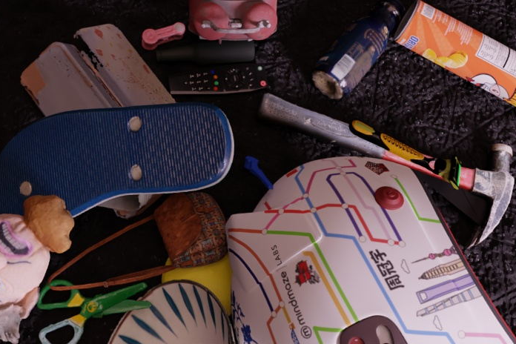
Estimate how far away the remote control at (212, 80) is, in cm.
85.0
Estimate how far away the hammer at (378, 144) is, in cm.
83.3
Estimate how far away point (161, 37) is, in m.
0.839
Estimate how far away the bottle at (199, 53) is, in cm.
85.1
